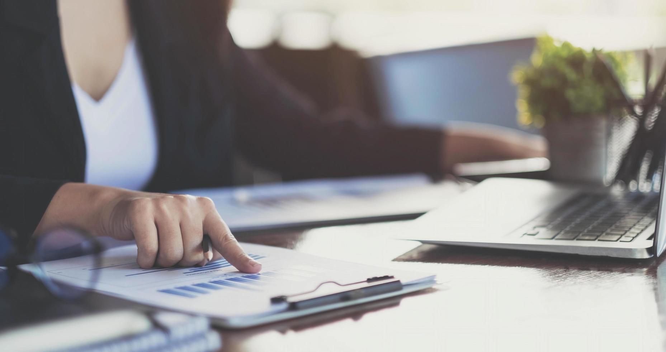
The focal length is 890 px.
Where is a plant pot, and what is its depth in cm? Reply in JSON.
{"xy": [579, 149], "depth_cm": 107.0}
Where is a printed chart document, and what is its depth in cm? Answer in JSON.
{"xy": [227, 283], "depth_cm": 59.7}
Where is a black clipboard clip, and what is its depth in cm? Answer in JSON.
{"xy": [341, 292], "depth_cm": 56.5}
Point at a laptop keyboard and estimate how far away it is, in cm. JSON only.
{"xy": [596, 218], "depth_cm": 76.3}
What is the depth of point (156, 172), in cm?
113.1
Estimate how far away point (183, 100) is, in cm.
113.3
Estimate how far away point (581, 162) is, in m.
1.068
